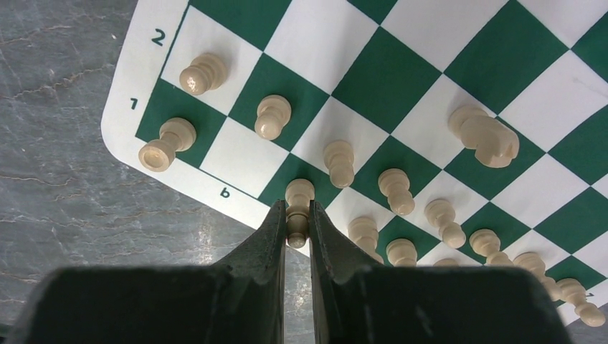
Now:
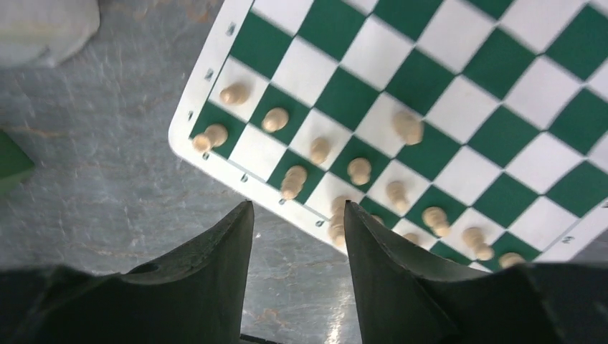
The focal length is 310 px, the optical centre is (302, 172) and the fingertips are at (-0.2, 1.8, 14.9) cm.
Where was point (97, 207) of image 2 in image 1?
[9, 227]
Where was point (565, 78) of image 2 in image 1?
out of view
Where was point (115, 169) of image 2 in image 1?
[24, 178]
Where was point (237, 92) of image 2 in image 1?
[209, 70]
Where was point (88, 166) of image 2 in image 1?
out of view
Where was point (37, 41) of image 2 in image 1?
out of view
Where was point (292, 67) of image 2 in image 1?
[301, 28]
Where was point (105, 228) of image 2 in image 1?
[27, 253]
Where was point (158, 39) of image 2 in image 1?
out of view
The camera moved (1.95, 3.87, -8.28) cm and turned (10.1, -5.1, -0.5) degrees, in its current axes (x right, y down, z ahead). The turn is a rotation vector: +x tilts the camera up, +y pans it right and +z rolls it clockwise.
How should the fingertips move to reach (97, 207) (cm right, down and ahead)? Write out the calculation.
Match in image 1: (9, 227)
Lens distortion: small
With the camera's turn undone = (9, 227) rotated by (-10.1, 5.1, 0.5) degrees = (45, 277)
Shift in y = 277 - 207 = 70 px
Pixels from centre = 277 - 172 = 105 px
Depth = (focal length · move down - pixels from centre · move ahead) / shift = (310 · 3.87 - 105 · (-8.28)) / 70 = (1199.7 - (-869.4)) / 70 = 2069.1 / 70 = 29.6 cm
Right of the camera ≈ -19.8 cm
Down from the camera ≈ 3.4 cm
Offset = (right, down, depth) - fingertips = (-19.8, 3.4, 29.6) - (-0.2, 1.8, 14.9) = (-19.6, 1.6, 14.7) cm
Between the fingers? no
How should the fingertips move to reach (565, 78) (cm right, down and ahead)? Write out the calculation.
Match in image 1: out of view, so can't triangulate
Depth ≈ 20.6 cm
Right of the camera ≈ 17.7 cm
Down from the camera ≈ -6.3 cm
Offset = (right, down, depth) - fingertips = (17.7, -6.3, 20.6) - (-0.2, 1.8, 14.9) = (17.9, -8.1, 5.7) cm
Between the fingers? no
